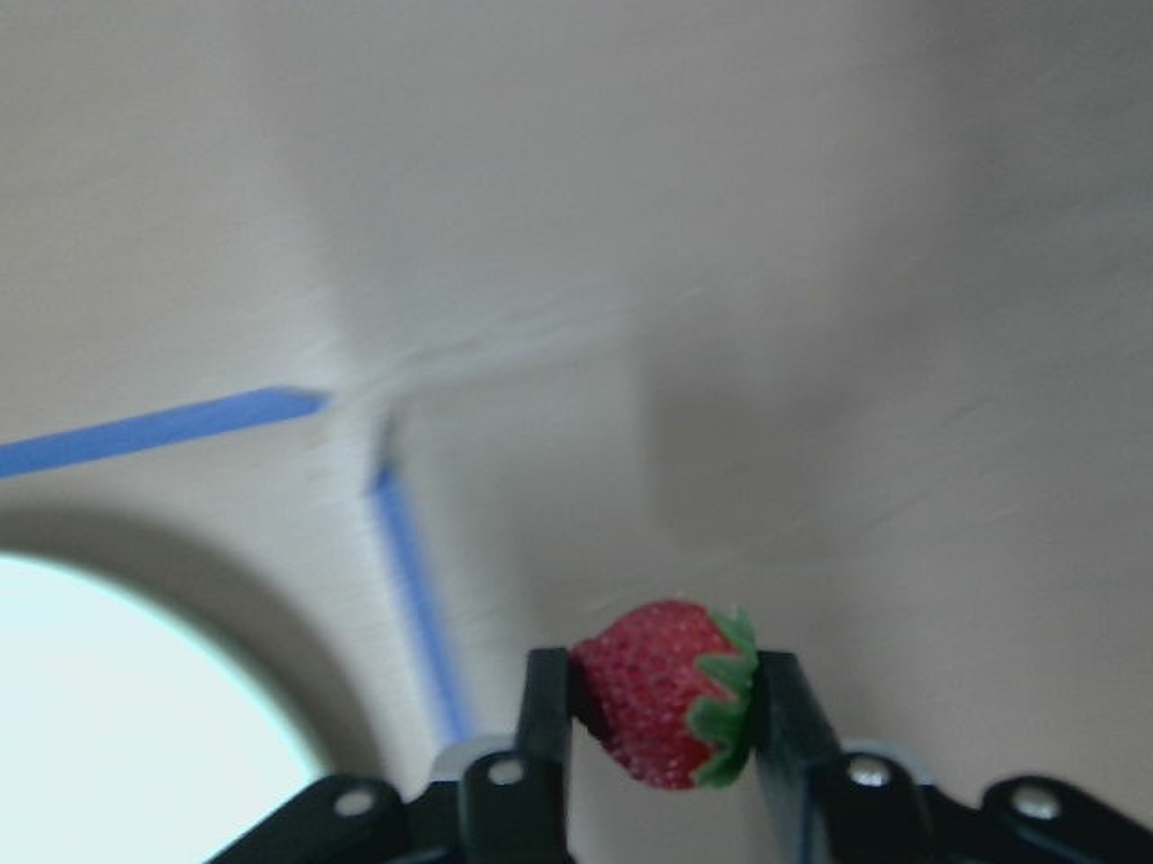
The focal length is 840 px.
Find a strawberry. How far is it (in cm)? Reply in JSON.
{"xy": [667, 674], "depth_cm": 14.9}
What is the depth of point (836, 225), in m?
0.20
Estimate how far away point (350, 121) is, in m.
0.21
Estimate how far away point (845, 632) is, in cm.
22.9
